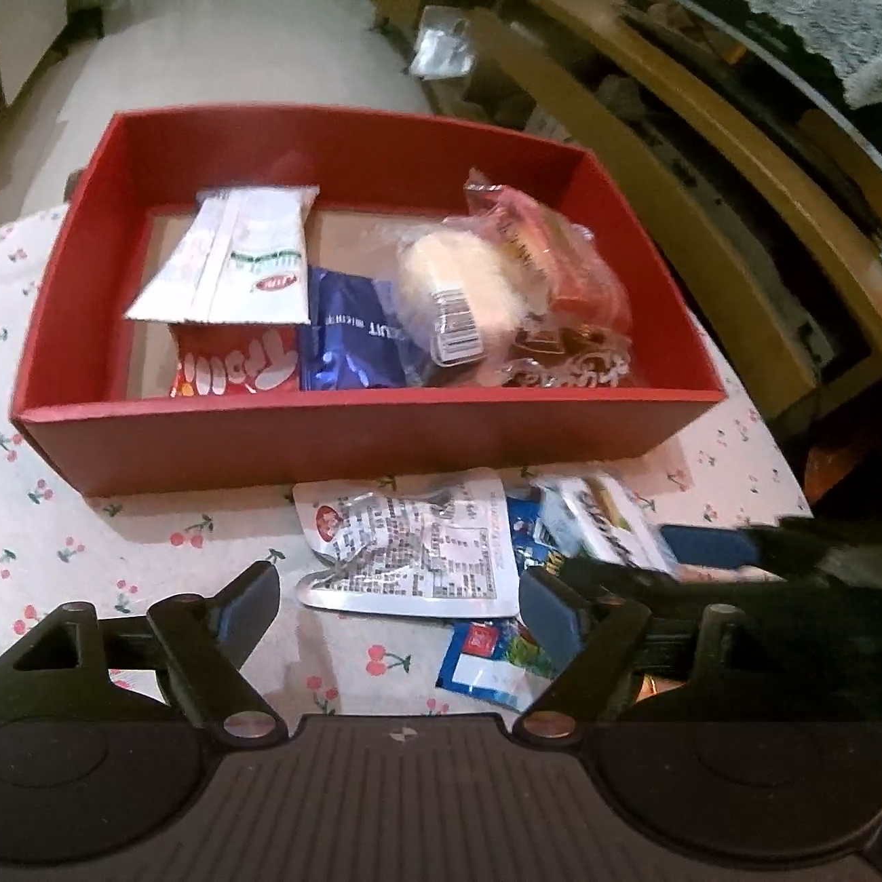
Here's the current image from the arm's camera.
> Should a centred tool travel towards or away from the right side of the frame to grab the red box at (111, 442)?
away from
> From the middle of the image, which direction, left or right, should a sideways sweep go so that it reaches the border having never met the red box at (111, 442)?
right
